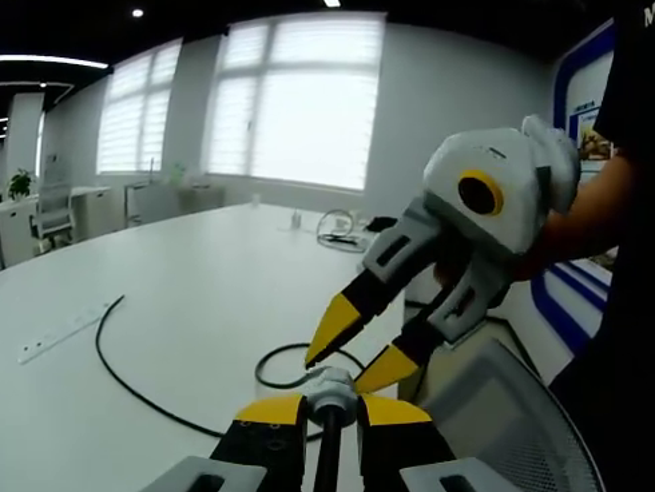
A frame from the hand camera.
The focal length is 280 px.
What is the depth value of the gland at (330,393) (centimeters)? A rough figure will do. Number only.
11
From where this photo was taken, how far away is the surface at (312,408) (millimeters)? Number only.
108
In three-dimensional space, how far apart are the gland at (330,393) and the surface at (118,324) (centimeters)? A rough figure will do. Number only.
54
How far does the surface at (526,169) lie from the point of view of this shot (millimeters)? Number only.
112
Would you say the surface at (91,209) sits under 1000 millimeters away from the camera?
No.
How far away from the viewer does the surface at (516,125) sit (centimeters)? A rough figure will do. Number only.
186
